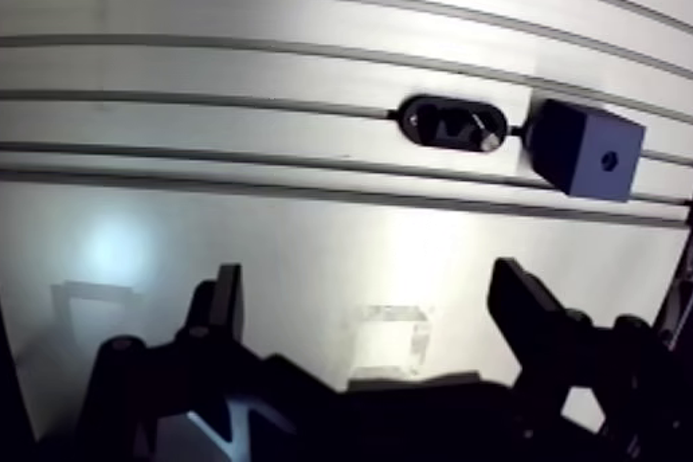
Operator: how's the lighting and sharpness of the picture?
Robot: bright glare on the surface, a bit blurry
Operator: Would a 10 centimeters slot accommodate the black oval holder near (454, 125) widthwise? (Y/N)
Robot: Y
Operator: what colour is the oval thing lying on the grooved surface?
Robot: black
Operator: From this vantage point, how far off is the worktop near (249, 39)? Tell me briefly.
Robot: It's roughly 41.4 centimeters from the lens.
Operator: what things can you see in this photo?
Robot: a dark blue block with a hole in it, a black oval part and black gripper fingers, over a pale grooved surface.
